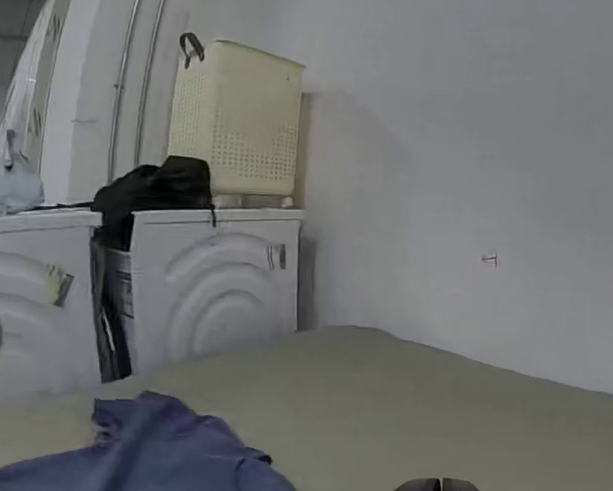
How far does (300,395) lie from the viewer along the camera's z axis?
0.799m

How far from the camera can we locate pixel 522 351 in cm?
96.5

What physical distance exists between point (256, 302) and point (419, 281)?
48.2cm

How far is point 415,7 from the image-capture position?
1.192m

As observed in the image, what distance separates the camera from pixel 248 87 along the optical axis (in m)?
1.277

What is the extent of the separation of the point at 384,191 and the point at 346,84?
40.6cm

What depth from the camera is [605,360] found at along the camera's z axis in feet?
2.626

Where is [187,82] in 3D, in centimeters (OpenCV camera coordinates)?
(-39.1, -50.0, 128.0)

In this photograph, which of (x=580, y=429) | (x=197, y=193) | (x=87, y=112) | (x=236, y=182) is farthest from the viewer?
(x=87, y=112)

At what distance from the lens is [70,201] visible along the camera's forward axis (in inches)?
64.59

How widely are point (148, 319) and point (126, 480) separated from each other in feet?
1.790

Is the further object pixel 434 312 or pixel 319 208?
pixel 319 208

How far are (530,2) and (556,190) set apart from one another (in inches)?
20.91

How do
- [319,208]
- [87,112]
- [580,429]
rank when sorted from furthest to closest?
[87,112], [319,208], [580,429]

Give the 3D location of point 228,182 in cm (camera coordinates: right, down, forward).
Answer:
(-23.4, -18.4, 127.3)

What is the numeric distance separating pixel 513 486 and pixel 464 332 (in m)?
0.654

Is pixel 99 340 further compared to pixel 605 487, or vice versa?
pixel 99 340

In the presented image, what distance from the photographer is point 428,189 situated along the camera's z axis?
116.7 centimetres

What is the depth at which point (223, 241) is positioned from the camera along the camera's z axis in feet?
3.835

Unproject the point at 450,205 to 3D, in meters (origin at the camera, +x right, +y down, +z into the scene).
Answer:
(0.386, -0.114, 1.118)

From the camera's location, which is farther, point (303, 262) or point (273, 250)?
point (303, 262)

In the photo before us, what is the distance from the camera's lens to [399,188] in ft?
4.070

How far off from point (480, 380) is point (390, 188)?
629 millimetres
